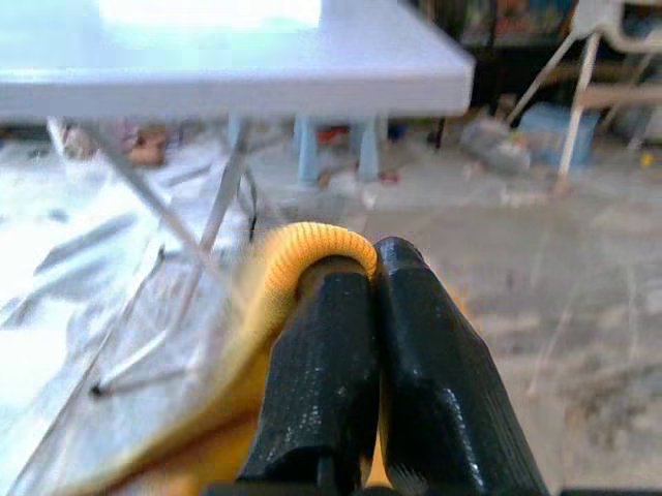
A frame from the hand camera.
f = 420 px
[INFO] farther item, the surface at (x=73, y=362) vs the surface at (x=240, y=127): The surface at (x=73, y=362).
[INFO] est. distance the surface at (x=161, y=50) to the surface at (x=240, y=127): 21.3 centimetres.
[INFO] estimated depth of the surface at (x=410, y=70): 41.9 centimetres.
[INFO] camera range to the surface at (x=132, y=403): 92.0 centimetres.
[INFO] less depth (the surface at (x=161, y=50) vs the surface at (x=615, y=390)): The surface at (x=161, y=50).
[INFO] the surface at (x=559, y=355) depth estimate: 100.1 centimetres.
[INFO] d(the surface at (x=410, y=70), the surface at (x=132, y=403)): 88.9 centimetres.
